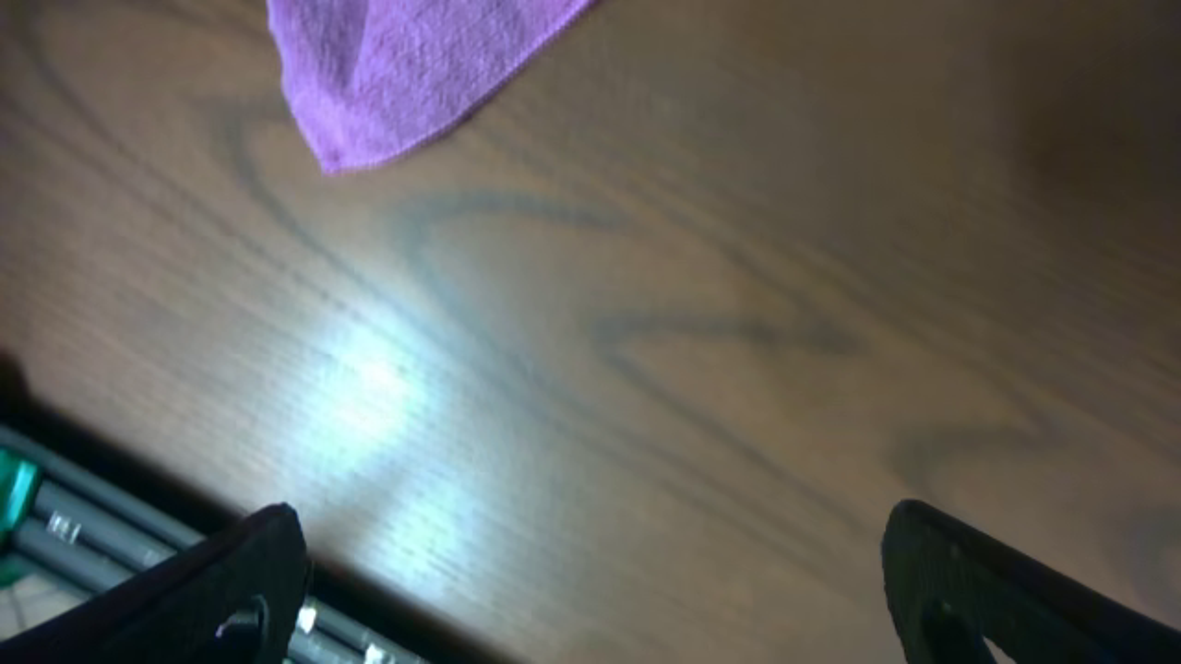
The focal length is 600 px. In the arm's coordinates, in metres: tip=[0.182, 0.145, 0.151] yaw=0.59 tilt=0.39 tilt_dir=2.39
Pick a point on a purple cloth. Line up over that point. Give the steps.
Purple cloth: pixel (395, 63)
Where the gripper would land: (622, 391)
Error right in the picture ≈ -0.090 m
Error up in the picture ≈ 0.132 m
Picture right, in the arm's axes = (cos(yaw), sin(yaw)) = (cos(0.59), sin(0.59)) = (0.831, 0.556)
Picture up, in the arm's axes = (-sin(yaw), cos(yaw)) = (-0.556, 0.831)
Move = error right · picture right + error up · picture up = -0.090 · (0.831, 0.556) + 0.132 · (-0.556, 0.831) = (-0.148, 0.060) m
Target = tip + move = (0.182, 0.145) + (-0.148, 0.060) = (0.034, 0.205) m
Distance to move = √((-0.148)² + 0.060²) = 0.160 m
Lined up to begin with (within 0.02 m)? 0.160 ≥ 0.02, so no
